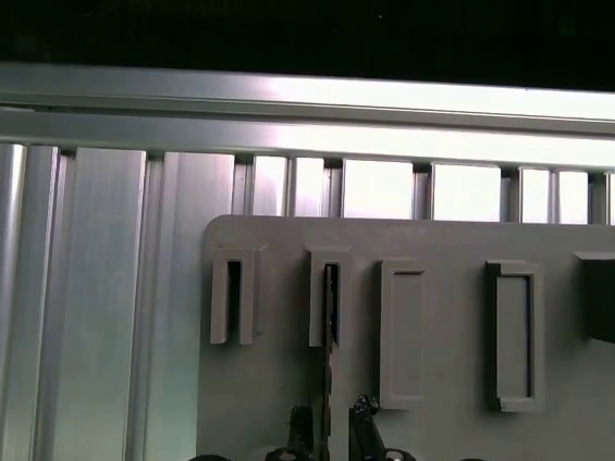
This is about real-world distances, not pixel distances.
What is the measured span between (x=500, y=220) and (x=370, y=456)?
12.1 centimetres

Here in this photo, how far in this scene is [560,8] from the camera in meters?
0.99

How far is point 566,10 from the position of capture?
1.00 m

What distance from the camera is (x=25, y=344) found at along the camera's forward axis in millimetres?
179

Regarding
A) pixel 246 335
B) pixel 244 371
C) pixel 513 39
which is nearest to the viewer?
pixel 246 335

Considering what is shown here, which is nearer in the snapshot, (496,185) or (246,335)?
(246,335)

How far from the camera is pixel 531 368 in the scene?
0.563 feet

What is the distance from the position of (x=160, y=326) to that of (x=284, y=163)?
0.09 metres

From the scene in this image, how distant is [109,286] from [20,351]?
47 mm

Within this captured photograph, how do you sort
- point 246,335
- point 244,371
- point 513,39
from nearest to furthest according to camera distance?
1. point 246,335
2. point 244,371
3. point 513,39

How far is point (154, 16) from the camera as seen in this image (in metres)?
0.94

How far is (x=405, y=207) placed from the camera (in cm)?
18.9

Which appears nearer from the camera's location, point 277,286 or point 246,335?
point 246,335

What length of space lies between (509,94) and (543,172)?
1.50 inches

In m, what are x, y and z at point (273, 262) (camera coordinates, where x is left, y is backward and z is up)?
(0.014, -0.181, -0.013)

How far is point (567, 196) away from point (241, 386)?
165 mm

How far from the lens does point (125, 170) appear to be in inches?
7.30

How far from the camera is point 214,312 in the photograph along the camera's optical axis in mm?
157

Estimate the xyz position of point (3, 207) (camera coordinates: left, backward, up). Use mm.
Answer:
(132, -182, 10)

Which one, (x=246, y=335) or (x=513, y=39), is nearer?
(x=246, y=335)

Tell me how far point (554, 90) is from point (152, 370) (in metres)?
0.22

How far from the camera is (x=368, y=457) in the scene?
0.12 meters

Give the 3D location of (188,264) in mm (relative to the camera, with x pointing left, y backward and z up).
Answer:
(51, -183, -15)
